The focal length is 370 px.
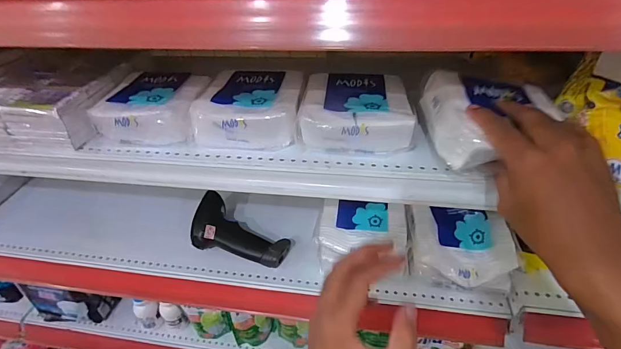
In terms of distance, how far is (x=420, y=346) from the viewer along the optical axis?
63.1cm

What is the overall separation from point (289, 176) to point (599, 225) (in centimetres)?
26.4

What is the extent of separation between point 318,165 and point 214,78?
0.657 feet

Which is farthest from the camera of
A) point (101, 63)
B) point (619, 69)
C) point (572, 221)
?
point (101, 63)

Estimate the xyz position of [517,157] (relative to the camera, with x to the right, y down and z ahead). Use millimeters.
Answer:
(155, -13, 283)

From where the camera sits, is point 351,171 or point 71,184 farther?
point 71,184

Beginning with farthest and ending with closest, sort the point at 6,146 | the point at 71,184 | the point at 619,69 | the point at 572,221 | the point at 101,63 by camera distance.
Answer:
the point at 71,184
the point at 101,63
the point at 6,146
the point at 619,69
the point at 572,221

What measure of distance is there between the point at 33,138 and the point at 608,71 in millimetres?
621

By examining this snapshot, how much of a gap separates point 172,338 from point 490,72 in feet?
2.478

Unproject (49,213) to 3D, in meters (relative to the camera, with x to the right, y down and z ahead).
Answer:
(-0.516, 0.077, 0.702)

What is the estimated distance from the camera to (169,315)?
713 mm

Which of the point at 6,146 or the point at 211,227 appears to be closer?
the point at 6,146

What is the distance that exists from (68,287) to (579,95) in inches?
32.67

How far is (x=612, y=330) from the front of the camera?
245 mm

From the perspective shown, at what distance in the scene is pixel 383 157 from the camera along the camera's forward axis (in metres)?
0.403

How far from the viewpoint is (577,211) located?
258mm

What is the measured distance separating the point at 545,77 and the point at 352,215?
1.033 ft

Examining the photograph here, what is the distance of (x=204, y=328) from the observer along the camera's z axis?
685mm

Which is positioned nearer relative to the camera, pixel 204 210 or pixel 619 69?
pixel 619 69

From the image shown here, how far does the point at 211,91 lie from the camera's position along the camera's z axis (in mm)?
441

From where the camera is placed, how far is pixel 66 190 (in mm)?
749

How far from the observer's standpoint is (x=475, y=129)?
0.320m

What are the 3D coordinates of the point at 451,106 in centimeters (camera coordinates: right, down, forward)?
(13.3, -6.5, 35.4)
